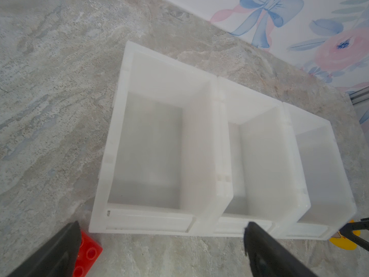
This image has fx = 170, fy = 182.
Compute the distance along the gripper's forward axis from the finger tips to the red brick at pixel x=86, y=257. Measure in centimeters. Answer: About 4 centimeters.
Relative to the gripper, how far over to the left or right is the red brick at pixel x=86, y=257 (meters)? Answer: From here, 0.07 meters left.
